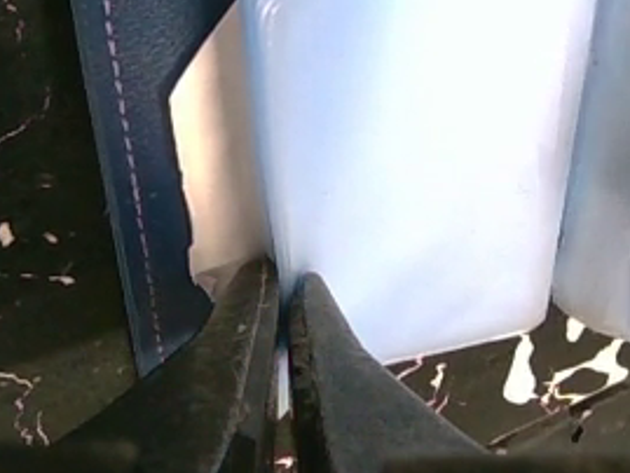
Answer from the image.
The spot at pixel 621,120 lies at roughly 15 cm from the camera.
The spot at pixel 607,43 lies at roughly 14 cm from the camera.
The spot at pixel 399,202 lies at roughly 14 cm from the camera.
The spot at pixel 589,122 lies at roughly 15 cm from the camera.
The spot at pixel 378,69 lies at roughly 12 cm from the camera.
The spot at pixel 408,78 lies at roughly 13 cm from the camera.
